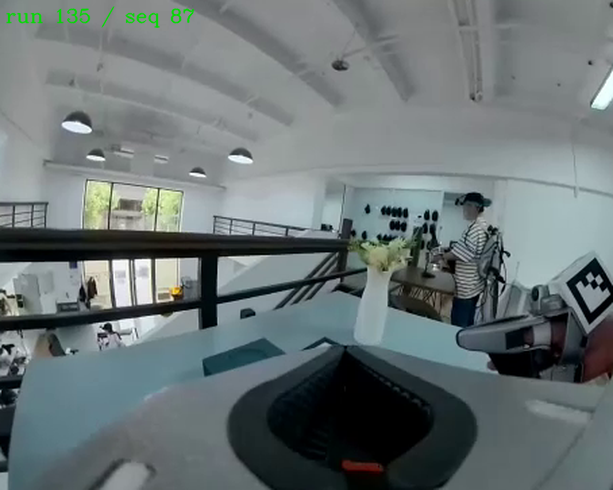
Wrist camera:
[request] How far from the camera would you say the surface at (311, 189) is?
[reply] 4.64 m
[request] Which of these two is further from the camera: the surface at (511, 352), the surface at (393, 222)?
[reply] The surface at (393, 222)
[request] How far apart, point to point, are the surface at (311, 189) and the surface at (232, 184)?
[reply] 3.62 m
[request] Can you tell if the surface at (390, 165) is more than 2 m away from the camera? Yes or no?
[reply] Yes
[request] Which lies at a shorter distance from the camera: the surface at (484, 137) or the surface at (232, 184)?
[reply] The surface at (484, 137)
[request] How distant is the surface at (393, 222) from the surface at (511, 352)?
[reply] 5.28 m
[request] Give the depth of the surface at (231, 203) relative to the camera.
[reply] 7.03 m
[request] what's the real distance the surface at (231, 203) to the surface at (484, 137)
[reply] 7.16 m
